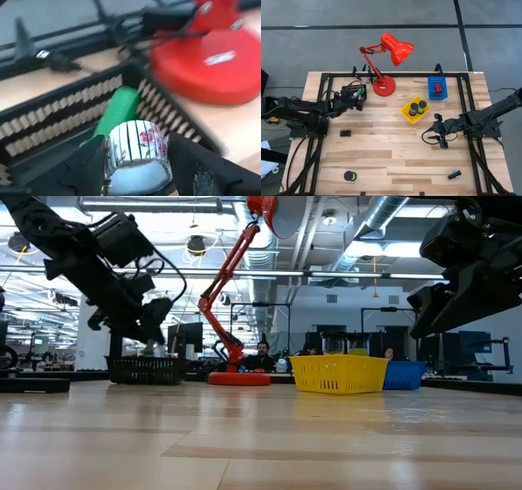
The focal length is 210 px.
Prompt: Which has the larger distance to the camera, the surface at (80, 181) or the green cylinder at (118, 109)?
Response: The green cylinder at (118, 109).

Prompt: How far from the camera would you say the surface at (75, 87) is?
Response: 17.7 centimetres.

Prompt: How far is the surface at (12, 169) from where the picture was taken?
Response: 17.5 centimetres.

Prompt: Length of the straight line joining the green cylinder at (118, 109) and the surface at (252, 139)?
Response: 13.9 centimetres.

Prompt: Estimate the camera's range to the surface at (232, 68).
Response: 23.6 centimetres.

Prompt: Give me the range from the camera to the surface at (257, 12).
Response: 36.9 centimetres.

